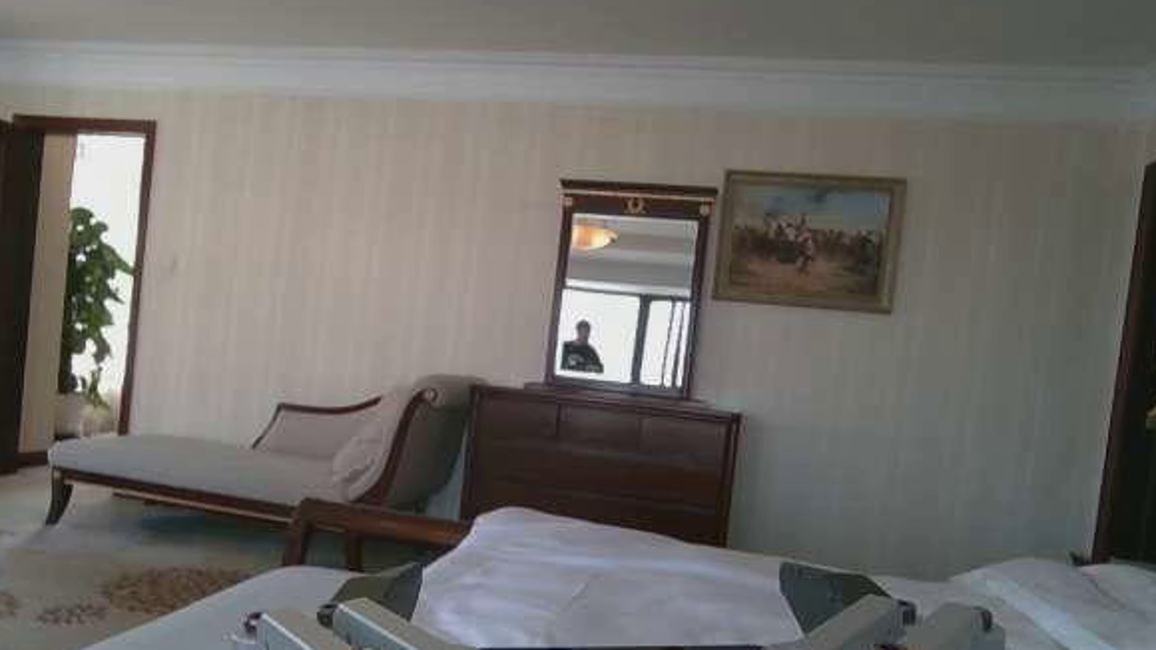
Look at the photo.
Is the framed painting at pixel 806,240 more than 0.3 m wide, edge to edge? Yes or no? Yes.
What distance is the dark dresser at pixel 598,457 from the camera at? 3.30 m.
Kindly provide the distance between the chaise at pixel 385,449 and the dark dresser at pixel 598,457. Approximately 0.88 m.
